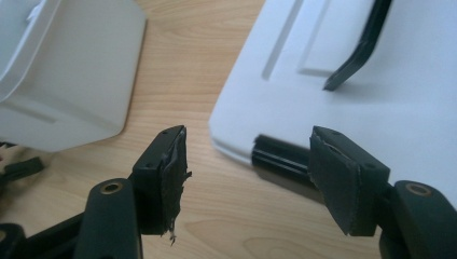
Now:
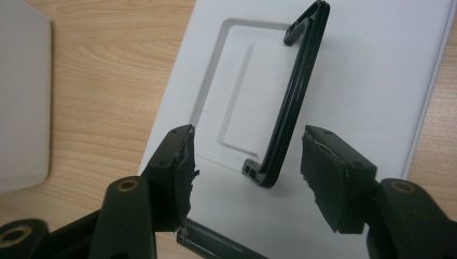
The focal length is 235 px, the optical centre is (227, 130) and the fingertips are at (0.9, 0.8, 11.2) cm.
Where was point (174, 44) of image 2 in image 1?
[251, 18]
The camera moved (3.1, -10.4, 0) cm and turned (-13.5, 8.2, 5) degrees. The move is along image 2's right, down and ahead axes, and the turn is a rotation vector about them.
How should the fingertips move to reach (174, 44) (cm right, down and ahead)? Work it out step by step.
In image 1: (251, 18)
Lens distortion: small
Without the rotation = (251, 18) rotated by (13.5, -8.2, -5) degrees = (204, -60)
Shift in y = -60 - 44 = -104 px
Pixels from centre = -60 - 130 = -190 px
Depth = (focal length · move down - pixels from centre · move ahead) / shift = (235 · (-10.4) - (-190) · 0) / (-104) = (-2444 - 0) / (-104) = -2444 / (-104) = 23.5 cm
Right of the camera = (x - centre x) · depth / focal length = (174 - 227) · 23.5 / 235 = -5.3 cm
Down from the camera = (y - centre y) · depth / focal length = (44 - 130) · 23.5 / 235 = -8.6 cm
From the fingertips = (right, down, depth) - fingertips = (-5.3, -8.6, 23.5) - (0.9, 0.8, 11.2) = (-6.2, -9.4, 12.3) cm
Between the fingers? no
